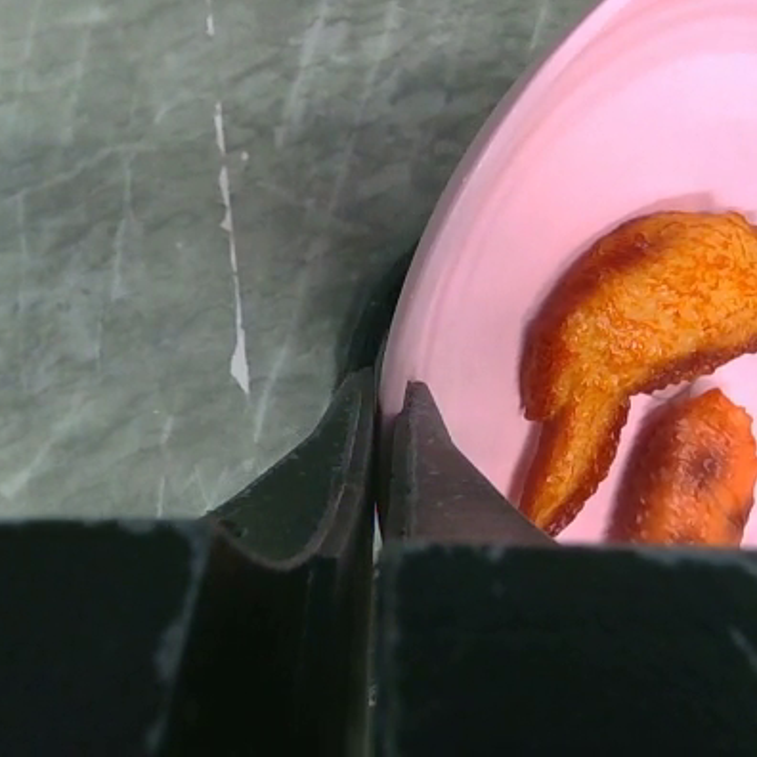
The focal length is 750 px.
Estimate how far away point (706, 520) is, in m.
0.187
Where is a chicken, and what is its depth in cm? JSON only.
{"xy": [692, 471], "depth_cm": 18.5}
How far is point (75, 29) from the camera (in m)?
0.227
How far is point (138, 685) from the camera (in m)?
0.030
